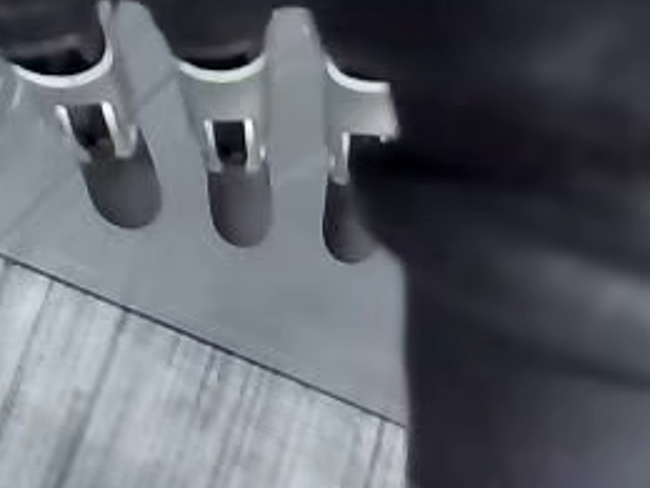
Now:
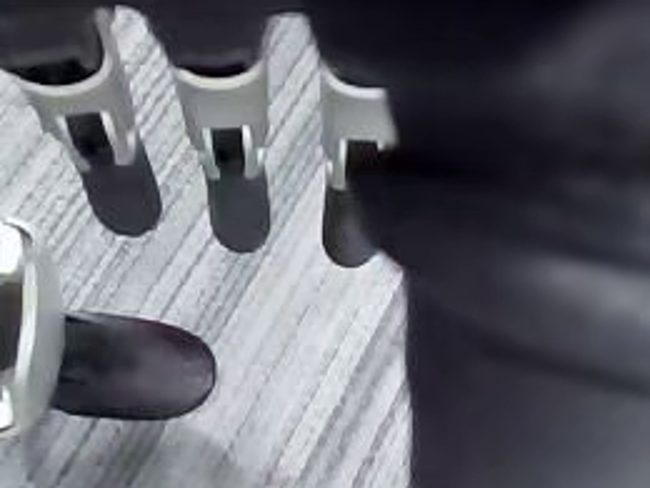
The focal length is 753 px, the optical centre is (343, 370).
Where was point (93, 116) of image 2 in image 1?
on the gripper
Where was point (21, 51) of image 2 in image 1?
on the gripper
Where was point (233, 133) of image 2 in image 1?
on the gripper
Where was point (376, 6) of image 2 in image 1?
on the gripper
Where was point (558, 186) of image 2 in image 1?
on the gripper
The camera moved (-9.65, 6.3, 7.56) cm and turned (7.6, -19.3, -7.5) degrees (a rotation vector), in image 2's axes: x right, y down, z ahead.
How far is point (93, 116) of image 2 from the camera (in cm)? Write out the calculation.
Same point in image 1: it moves with the camera, so can't triangulate
Depth by eye ≈ 14.3 cm
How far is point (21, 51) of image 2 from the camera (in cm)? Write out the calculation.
Same point in image 1: it moves with the camera, so can't triangulate
Depth by eye ≈ 10.3 cm
